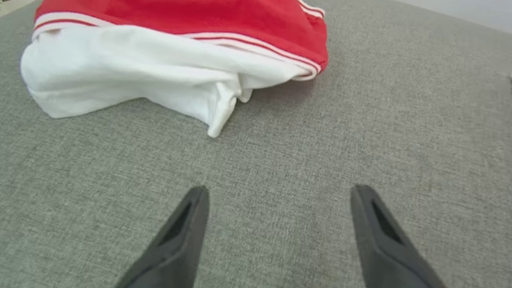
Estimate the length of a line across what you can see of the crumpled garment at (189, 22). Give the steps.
True span ≈ 16.1 cm
Opposite edges: (34, 22), (325, 22)
Span in pixels = 325 − 34 = 291 px
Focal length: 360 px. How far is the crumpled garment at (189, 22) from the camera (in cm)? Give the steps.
Distance from the camera = focal length × true span ÷ span in pixels = 360 × 16.1 ÷ 291 = 19.9 cm
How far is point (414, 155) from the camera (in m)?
0.19
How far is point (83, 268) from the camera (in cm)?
13.8
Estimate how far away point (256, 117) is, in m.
0.19
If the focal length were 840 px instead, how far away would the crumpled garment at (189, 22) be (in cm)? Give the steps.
Distance from the camera = focal length × true span ÷ span in pixels = 840 × 16.1 ÷ 291 = 46.5 cm
